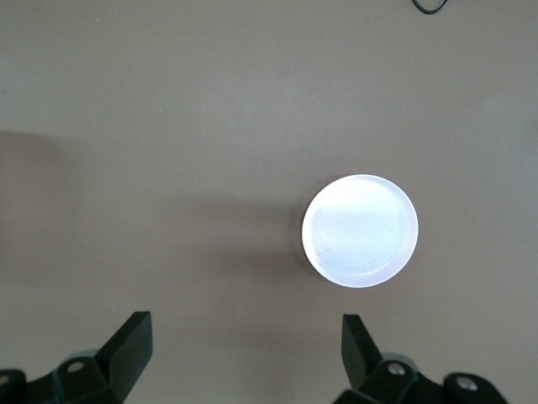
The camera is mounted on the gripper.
> In gripper-forward terms, how far away is the white round plate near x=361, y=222 from the tips, in millimetres? A rough figure will do. Use a full sentence.
Looking down the gripper's axis, the fingertips are behind the white round plate by 361 millimeters.
> Which way is the white round plate, left or right of the gripper jaws? Use a full sentence.
With respect to the fingers, the white round plate is located on the right.
